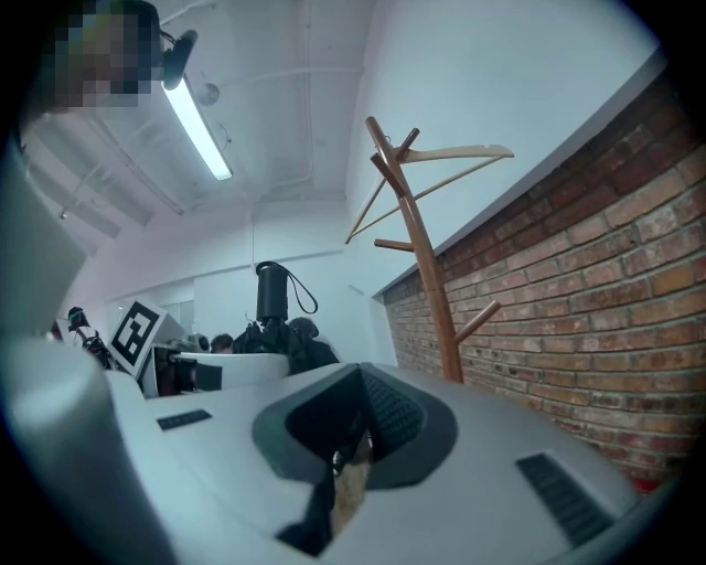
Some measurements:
Question: what is distance of the spot at (264,189) to the camera
(Unit: feet) Return JSON.
Answer: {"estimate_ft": 7}

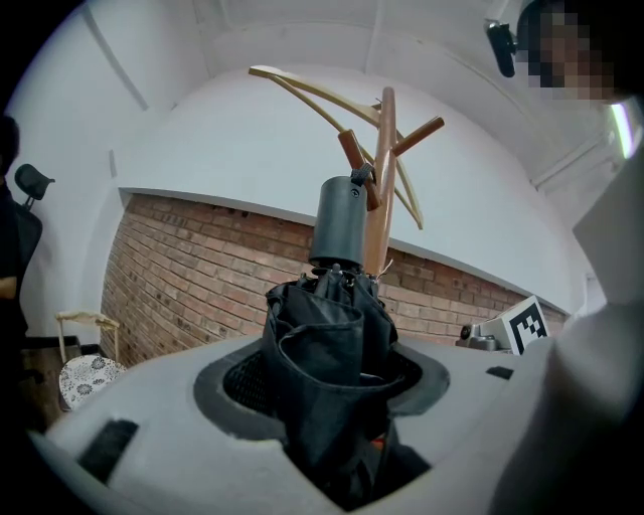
Question: what is distance of the spot at (440,198) to the camera
(Unit: feet) Return JSON.
Answer: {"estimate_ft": 2}

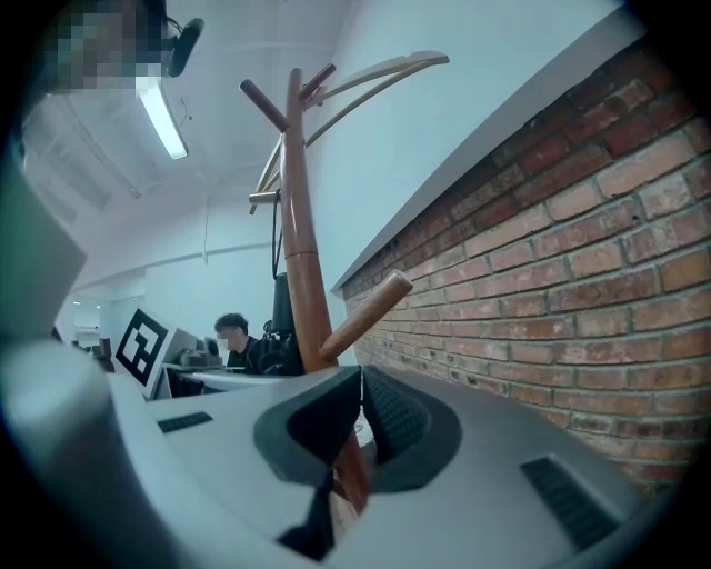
Question: what is distance of the spot at (222,226) to the camera
(Unit: feet) Return JSON.
Answer: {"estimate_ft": 6}

